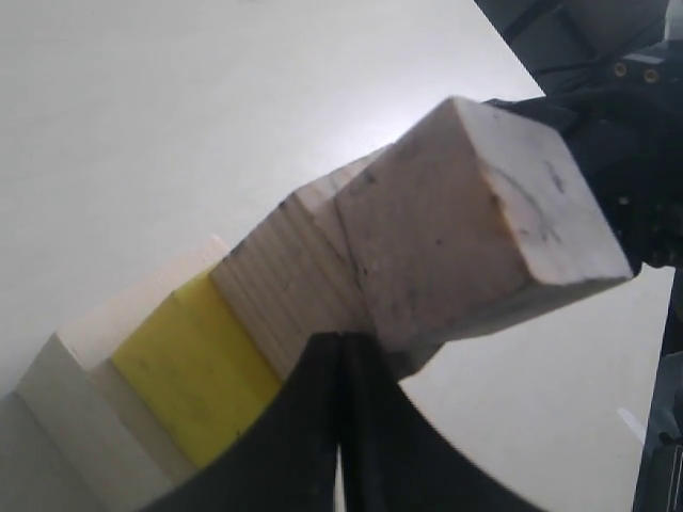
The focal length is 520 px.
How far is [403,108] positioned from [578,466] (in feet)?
1.182

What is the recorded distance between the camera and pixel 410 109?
54.3 centimetres

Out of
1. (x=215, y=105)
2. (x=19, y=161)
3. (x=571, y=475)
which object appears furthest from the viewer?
(x=571, y=475)

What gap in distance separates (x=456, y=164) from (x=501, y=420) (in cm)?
36.4

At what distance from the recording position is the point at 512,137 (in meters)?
0.105

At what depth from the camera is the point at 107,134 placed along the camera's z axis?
0.314 metres

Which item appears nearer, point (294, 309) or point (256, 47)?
point (294, 309)

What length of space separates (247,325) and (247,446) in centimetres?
7.3

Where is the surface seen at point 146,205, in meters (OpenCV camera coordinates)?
(-0.113, -0.016, 0.309)

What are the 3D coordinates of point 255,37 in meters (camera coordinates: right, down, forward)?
(-0.070, -0.163, 0.443)

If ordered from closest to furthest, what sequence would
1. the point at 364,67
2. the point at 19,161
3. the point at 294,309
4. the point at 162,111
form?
the point at 294,309 → the point at 19,161 → the point at 162,111 → the point at 364,67

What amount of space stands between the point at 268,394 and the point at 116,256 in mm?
175

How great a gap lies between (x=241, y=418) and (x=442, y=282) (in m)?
0.084

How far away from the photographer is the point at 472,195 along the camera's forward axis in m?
0.093

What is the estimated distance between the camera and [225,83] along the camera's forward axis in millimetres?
396

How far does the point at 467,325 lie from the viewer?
0.105 m

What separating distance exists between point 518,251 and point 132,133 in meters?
0.293

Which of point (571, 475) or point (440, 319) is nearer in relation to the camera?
point (440, 319)

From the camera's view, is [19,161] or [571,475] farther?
[571,475]

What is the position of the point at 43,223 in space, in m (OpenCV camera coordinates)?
(-0.150, -0.004, 0.269)

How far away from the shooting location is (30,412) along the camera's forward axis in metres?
0.229

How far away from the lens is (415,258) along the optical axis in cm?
10.3

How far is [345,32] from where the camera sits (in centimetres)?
53.5
